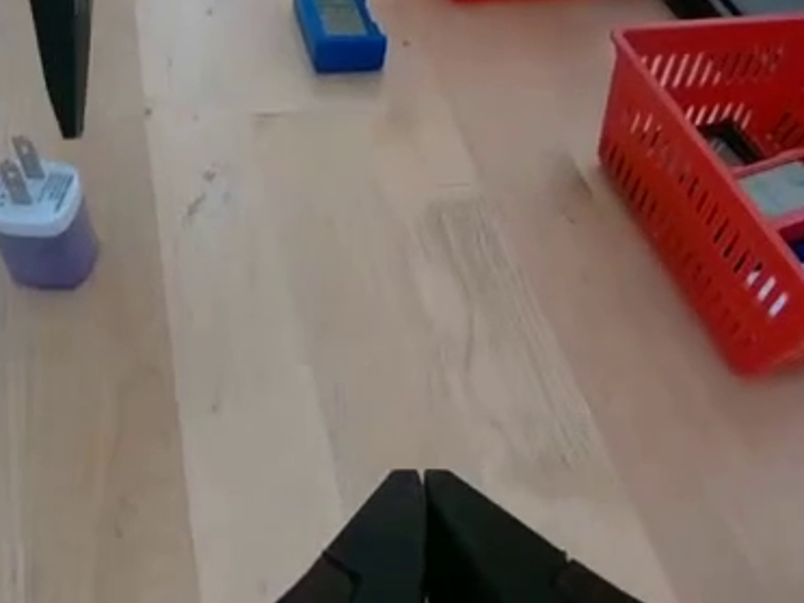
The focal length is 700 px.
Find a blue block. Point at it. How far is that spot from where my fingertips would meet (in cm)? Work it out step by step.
Where the fingertips would meet: pixel (421, 496), depth ~ 10.9 cm
Blue block: pixel (344, 39), depth ~ 33.1 cm
Forward = object depth - fingertip depth = 33.1 - 10.9 = 22.2 cm
Right of the fingertips ~ -1.5 cm
Down from the fingertips ~ -17.8 cm
Distance = sqrt(forward**2 + right**2 + down**2) = sqrt(22.2**2 + (-1.5)**2 + (-17.8)**2) = 28.5 cm
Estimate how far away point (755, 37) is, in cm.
30.1
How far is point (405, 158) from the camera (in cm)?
31.4
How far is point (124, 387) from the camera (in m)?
0.237
